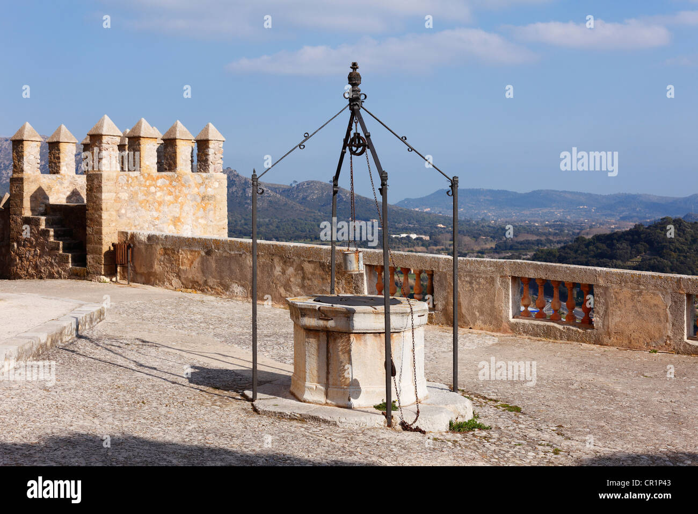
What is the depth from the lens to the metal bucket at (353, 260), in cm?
596.5
